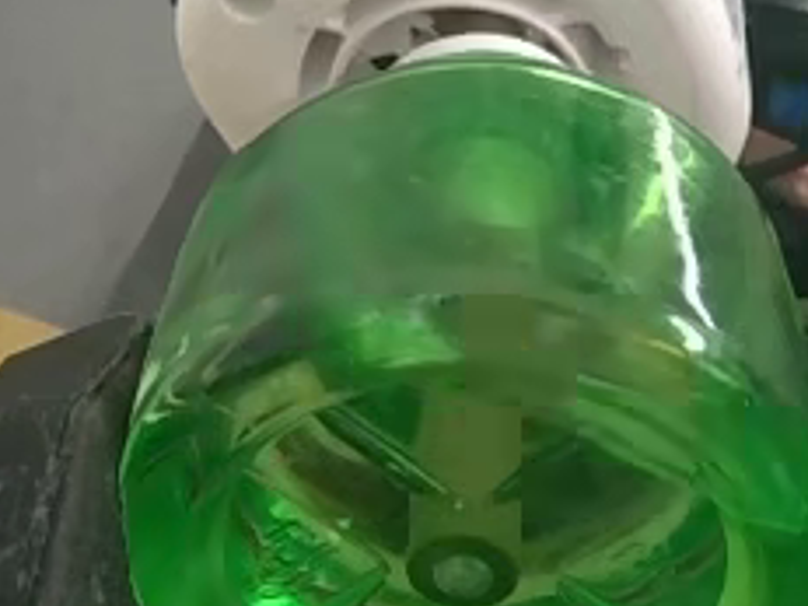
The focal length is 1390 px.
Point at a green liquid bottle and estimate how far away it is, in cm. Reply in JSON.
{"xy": [480, 492], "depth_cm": 8.7}
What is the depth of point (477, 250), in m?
0.079
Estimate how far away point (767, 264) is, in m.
0.090
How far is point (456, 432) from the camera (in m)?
0.084
